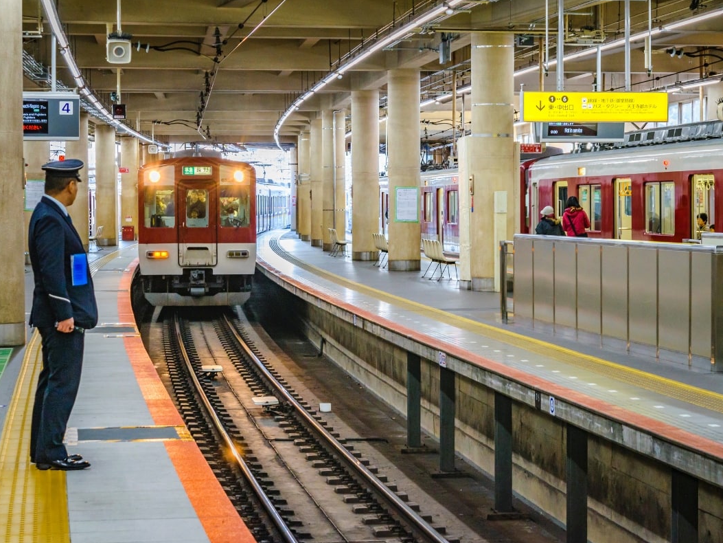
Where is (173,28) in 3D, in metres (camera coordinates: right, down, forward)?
(-4.26, -5.50, 24.58)

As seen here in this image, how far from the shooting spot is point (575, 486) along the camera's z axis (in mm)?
8523

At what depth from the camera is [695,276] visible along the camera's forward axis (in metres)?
10.3

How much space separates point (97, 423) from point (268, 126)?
1734 inches

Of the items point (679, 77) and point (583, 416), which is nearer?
point (583, 416)

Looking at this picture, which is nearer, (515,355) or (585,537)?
(585,537)

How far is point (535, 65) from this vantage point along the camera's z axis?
2527 cm

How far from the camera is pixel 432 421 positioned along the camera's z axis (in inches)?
553

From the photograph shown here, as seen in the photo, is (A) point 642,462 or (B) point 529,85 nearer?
(A) point 642,462

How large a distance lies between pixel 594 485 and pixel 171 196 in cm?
1647

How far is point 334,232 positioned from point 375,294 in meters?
17.1

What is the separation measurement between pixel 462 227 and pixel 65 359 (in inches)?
591

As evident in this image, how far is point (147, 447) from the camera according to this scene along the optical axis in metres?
7.76

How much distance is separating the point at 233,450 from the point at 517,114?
32704 millimetres

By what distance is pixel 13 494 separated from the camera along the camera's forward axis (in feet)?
21.0

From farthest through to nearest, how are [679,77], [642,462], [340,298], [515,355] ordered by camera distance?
1. [679,77]
2. [340,298]
3. [515,355]
4. [642,462]

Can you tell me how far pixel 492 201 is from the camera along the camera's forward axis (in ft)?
67.1

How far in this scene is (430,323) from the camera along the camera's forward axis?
1511 centimetres

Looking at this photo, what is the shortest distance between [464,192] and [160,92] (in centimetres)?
2024

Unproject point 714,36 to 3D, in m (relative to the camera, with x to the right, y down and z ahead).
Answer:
(8.37, -5.56, 25.56)

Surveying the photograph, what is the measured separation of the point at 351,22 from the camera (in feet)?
75.0

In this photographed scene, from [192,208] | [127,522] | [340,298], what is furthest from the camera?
[192,208]

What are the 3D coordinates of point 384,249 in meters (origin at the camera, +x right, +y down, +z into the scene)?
(0.64, -0.60, 29.78)
